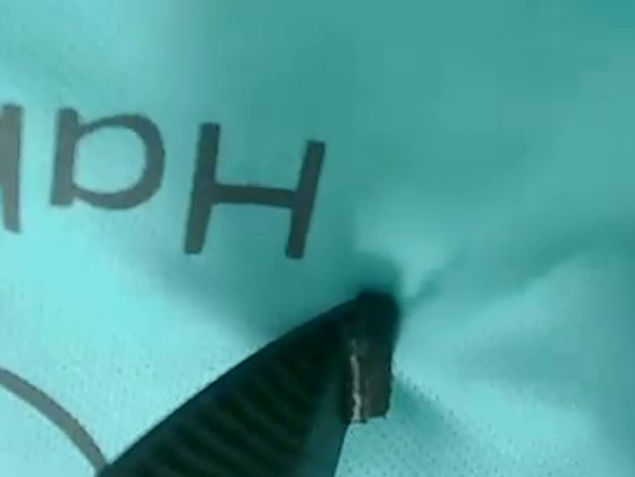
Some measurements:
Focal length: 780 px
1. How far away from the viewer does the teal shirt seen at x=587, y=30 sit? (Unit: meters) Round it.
0.10m.
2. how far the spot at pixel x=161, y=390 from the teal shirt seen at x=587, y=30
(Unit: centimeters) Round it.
9cm.
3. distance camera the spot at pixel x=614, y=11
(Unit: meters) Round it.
0.10m.
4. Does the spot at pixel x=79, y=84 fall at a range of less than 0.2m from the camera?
Yep.
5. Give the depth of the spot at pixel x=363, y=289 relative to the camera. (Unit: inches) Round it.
5in.
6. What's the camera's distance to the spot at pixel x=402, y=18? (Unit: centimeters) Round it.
10cm.
